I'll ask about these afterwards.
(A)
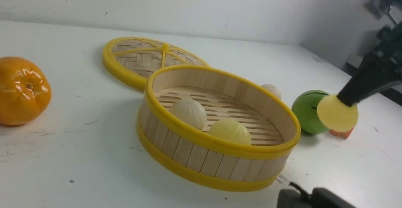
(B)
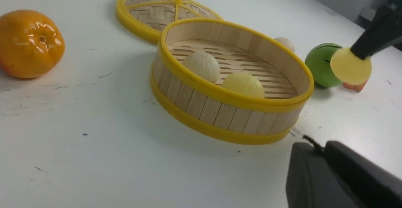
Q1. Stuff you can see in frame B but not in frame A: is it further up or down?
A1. down

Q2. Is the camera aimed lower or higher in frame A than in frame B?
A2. higher

